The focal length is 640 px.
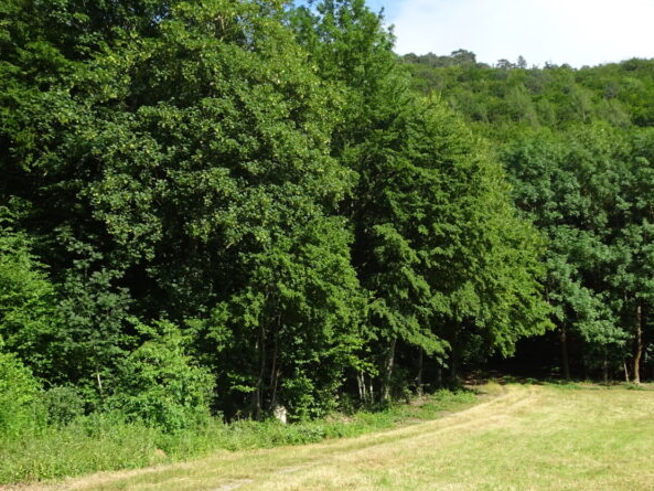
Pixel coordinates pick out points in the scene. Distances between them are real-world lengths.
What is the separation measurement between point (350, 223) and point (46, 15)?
12.3 m

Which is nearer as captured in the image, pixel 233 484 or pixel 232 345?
pixel 233 484

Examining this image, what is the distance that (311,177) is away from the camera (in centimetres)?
1968

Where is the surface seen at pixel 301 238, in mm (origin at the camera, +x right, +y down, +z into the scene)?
(-730, -178, 18759)

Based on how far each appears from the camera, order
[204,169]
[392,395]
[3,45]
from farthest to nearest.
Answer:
[392,395] > [3,45] > [204,169]

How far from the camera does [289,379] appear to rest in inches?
796

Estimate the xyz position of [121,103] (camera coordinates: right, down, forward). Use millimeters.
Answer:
(-5778, -3994, 18507)

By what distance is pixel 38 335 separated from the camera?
1536cm

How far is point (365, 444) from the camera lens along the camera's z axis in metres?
16.9

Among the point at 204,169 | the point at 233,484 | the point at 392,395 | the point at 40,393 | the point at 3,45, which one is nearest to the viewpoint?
the point at 233,484

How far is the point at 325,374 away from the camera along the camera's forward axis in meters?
21.1

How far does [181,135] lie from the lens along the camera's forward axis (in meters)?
17.5

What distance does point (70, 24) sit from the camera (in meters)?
21.3

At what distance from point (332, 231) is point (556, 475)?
10195mm

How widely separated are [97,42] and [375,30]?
10.8 meters

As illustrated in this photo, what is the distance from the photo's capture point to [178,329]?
17180 millimetres

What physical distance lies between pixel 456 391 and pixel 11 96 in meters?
22.9

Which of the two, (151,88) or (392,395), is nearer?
(151,88)

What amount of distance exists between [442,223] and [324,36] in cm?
922

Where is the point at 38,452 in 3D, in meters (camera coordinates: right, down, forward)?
(-5.06, 3.64, 11.19)

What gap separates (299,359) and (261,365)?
4.23 ft

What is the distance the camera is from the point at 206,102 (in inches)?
692
